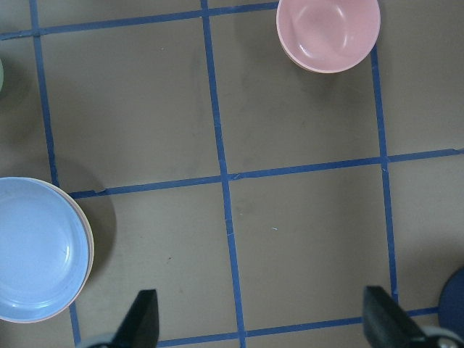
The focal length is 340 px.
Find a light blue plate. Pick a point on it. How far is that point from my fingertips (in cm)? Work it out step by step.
Where the fingertips would meet: at (259, 297), depth ≈ 16.0 cm
Light blue plate: at (44, 246), depth ≈ 48.7 cm
Ahead = object depth − fingertip depth = 48.7 − 16.0 = 32.7 cm
Right of the fingertips ≈ -29.0 cm
Down from the fingertips ≈ 4.9 cm
Straight-line distance = √(ahead² + right² + down²) = √(32.7² + (-29.0)² + 4.9²) = 44.0 cm
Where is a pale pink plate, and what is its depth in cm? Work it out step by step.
Location: (326, 35)
Edges: (279, 36), (377, 36)
Span in the image = 377 − 279 = 98 px
True span ≈ 12.9 cm
Depth = focal length × true span / span in the image = 340 × 12.9 / 98 = 44.8 cm
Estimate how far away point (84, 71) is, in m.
0.48
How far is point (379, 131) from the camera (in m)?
0.49
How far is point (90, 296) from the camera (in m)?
0.50
